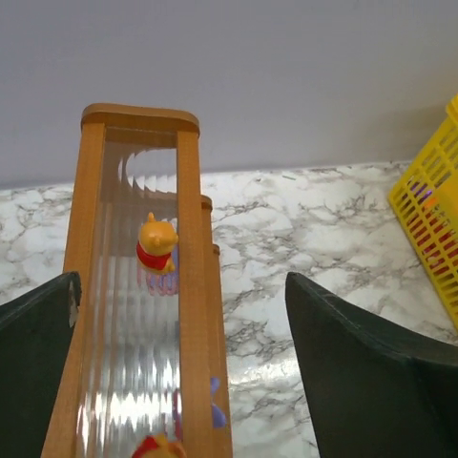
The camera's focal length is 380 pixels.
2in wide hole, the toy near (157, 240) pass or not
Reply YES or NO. YES
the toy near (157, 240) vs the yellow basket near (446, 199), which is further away yellow basket
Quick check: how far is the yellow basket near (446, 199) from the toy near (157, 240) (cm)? 56.4
